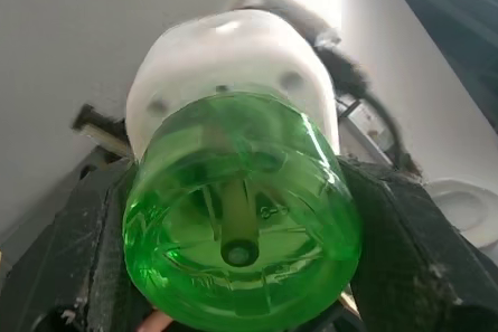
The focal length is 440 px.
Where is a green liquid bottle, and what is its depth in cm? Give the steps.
Location: (241, 221)
Edges: (124, 213), (356, 213)
Span in pixels = 356 - 124 = 232 px
Physical span ≈ 4.0 cm
Distance = focal length × physical span / span in pixels = 440 × 4.0 / 232 = 7.6 cm
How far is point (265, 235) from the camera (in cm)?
7.9
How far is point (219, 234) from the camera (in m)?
0.08
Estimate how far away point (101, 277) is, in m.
0.06
